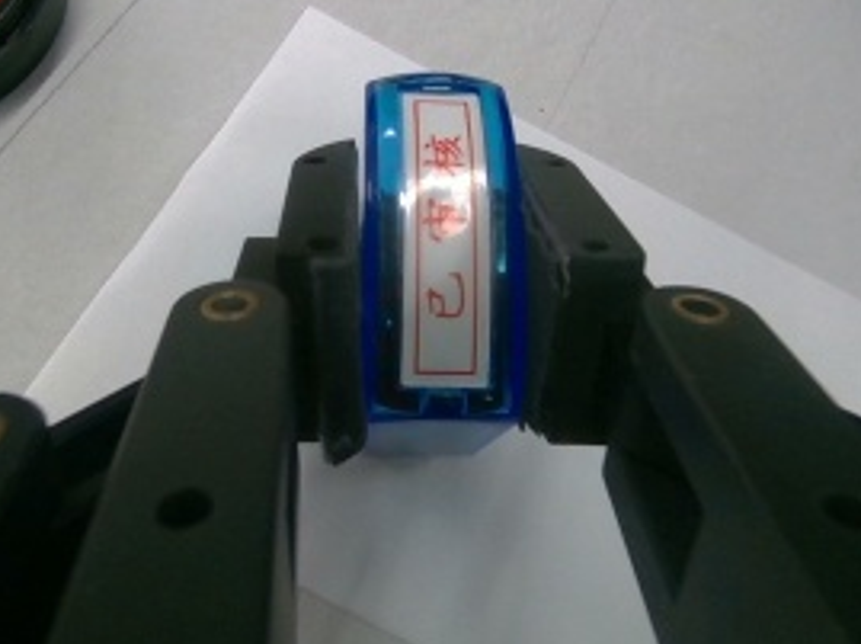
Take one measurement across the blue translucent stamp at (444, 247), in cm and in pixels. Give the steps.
Actual size ≈ 5.8 cm
Edge pixels: (444, 75), (444, 450)
Size in pixels = 450 − 75 = 375 px
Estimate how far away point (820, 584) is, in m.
0.047
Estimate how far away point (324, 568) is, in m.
0.117
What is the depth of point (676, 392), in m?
0.069
